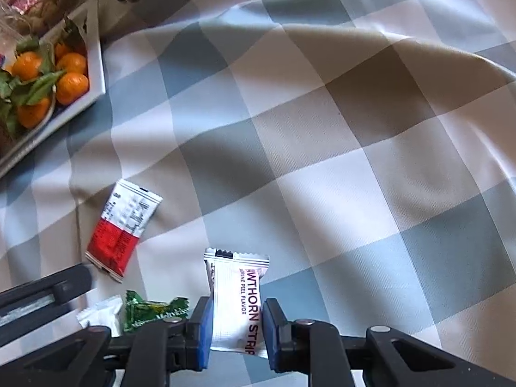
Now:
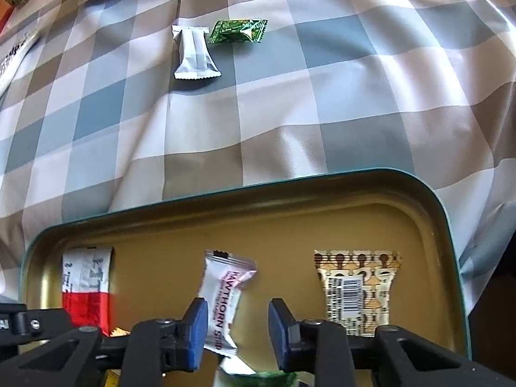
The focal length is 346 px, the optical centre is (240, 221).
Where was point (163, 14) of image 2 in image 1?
[66, 243]
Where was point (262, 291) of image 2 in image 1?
out of view
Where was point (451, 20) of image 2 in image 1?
[453, 248]
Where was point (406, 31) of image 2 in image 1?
[384, 300]
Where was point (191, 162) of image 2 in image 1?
out of view
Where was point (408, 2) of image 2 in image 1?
[388, 217]
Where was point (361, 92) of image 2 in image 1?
out of view
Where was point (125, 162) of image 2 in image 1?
out of view
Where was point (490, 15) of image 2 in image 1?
[514, 222]
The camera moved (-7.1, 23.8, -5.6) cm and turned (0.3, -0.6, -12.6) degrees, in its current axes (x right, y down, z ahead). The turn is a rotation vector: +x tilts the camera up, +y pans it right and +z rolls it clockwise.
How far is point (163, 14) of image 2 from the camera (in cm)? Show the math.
In image 1: (66, 243)
Lens distortion: too large to triangulate
Depth by eye ~ 36.0 cm
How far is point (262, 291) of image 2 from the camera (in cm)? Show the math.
In image 1: out of view, so can't triangulate
Depth by eye ~ 21.5 cm
